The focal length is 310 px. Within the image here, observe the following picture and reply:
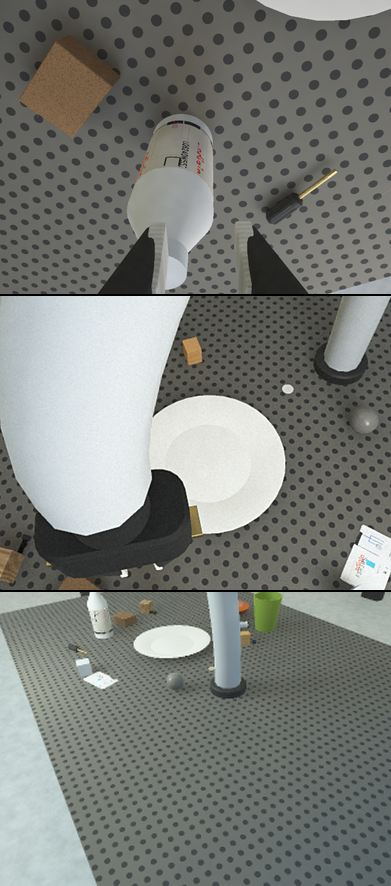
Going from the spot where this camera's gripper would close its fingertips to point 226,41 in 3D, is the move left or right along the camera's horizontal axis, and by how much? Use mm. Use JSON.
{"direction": "right", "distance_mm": 24}

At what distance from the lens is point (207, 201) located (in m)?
0.204

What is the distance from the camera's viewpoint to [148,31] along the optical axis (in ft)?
0.843

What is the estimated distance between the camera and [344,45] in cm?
25.6

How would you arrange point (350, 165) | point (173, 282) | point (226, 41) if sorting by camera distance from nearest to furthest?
point (173, 282) → point (226, 41) → point (350, 165)

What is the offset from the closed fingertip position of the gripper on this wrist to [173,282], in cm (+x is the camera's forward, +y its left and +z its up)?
(5.8, 1.5, -4.2)

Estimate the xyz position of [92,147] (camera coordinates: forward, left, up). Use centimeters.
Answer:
(31.5, 10.7, 0.0)

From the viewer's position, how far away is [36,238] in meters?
0.385

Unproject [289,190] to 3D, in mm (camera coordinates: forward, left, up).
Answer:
(332, -102, -47)

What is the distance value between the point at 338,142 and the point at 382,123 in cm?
4.2

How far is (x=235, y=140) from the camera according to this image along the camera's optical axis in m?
0.304

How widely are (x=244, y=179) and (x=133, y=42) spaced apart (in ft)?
0.575

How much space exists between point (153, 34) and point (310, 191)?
0.227 m

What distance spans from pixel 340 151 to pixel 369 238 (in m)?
0.131

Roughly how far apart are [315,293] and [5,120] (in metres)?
0.432

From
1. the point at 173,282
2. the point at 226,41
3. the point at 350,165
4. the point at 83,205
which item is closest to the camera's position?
the point at 173,282

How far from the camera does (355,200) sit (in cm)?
33.4

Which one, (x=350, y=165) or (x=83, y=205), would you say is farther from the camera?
(x=83, y=205)

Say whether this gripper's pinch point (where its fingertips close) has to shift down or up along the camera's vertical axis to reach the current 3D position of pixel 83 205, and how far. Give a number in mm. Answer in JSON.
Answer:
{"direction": "down", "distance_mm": 33}

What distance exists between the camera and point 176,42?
0.260 m

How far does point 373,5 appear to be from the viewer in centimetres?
22.5

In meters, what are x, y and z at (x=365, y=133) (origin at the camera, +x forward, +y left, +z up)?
(0.295, -0.164, 0.013)

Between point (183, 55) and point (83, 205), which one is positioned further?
point (83, 205)

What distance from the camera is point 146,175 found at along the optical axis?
0.212 metres

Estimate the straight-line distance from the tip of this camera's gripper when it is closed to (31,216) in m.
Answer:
0.322

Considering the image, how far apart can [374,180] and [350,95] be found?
0.342 feet

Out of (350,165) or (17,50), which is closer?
(17,50)
